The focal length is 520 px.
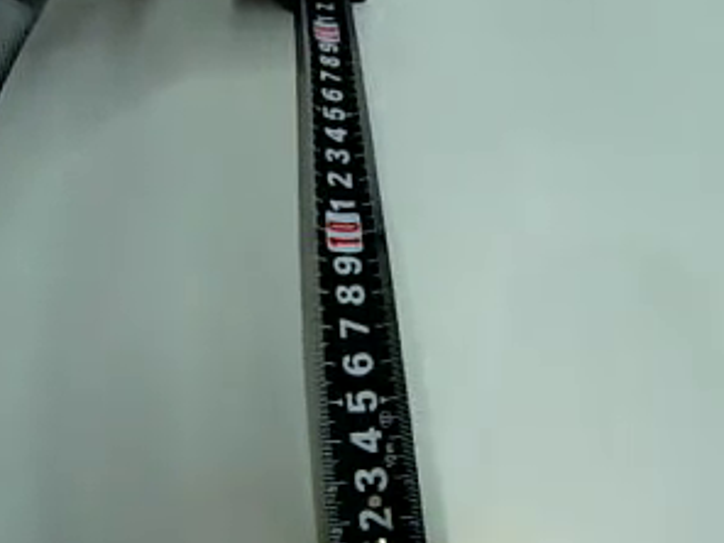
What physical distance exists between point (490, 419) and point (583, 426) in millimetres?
26

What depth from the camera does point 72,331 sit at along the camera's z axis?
15.2 cm

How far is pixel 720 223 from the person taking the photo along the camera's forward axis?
0.493ft

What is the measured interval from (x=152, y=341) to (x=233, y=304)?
28 millimetres

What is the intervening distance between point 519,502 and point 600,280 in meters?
0.070

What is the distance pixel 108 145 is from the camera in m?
0.185

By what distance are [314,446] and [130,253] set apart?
0.292 ft

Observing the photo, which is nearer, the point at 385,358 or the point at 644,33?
the point at 385,358

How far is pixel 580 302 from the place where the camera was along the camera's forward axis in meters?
0.143

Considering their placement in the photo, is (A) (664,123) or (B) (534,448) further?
(A) (664,123)

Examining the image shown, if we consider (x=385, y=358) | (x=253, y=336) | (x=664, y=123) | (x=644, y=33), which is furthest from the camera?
(x=644, y=33)

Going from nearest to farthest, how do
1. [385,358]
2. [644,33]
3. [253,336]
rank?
[385,358]
[253,336]
[644,33]

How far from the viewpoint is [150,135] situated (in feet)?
0.602

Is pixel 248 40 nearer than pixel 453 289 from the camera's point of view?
No

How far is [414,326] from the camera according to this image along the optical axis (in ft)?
0.472

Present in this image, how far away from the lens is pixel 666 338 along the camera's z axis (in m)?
0.136

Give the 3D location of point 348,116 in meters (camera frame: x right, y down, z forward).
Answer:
(-0.005, -0.051, 0.165)

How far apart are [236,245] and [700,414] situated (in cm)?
15.1

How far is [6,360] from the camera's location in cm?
14.9

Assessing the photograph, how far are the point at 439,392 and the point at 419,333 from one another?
1.7 centimetres

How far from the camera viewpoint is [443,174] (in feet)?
0.539

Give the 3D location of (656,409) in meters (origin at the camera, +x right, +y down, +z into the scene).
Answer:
(0.084, 0.038, 0.127)

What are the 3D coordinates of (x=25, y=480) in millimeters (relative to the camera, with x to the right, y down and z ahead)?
(-109, 64, 131)
